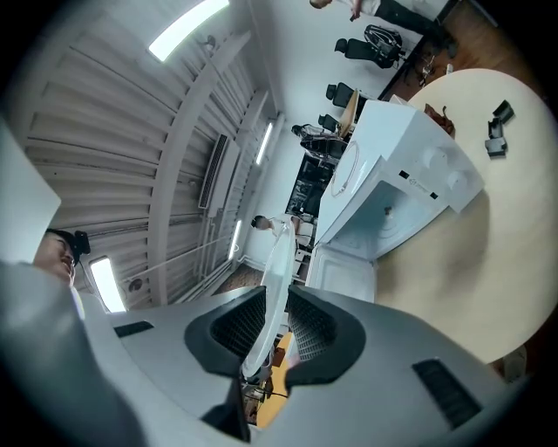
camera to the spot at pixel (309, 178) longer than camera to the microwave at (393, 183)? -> Yes
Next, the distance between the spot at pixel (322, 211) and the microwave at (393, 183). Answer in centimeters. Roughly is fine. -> Roughly 31 cm.
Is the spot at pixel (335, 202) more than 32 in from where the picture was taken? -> No
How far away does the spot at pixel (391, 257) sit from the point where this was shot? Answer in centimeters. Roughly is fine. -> Around 35 cm.
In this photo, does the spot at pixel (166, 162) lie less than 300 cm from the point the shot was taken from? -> Yes
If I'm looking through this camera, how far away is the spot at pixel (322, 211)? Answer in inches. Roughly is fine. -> 20 in or so.
